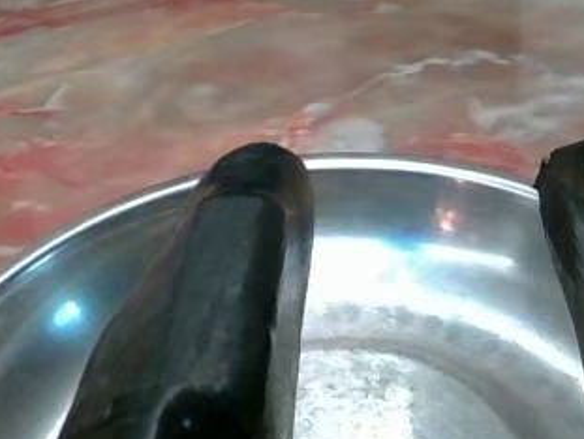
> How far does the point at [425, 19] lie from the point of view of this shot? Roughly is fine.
about 44cm
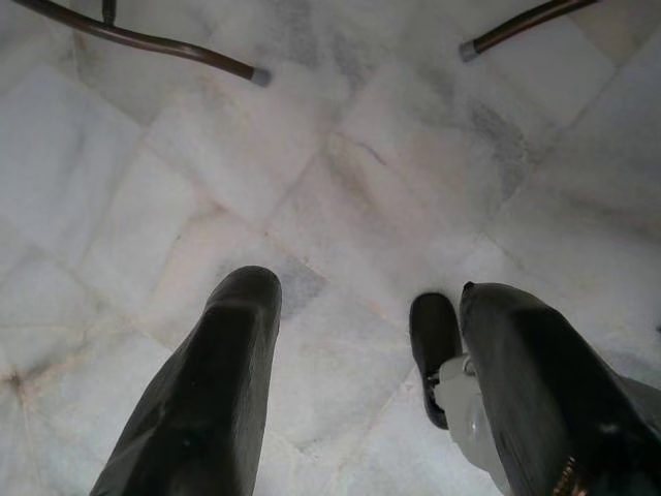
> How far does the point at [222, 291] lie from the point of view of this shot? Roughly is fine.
about 8cm
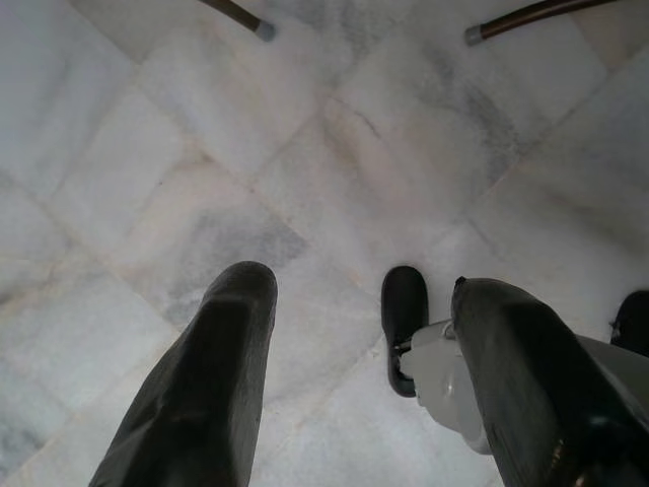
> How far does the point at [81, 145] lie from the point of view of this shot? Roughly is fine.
about 69cm
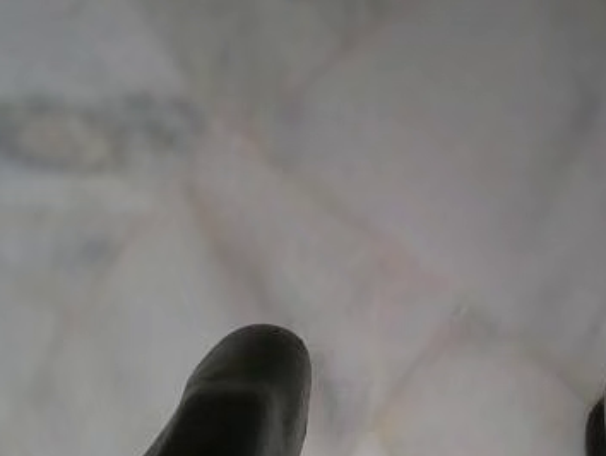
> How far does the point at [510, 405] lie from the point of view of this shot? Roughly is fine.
about 60cm
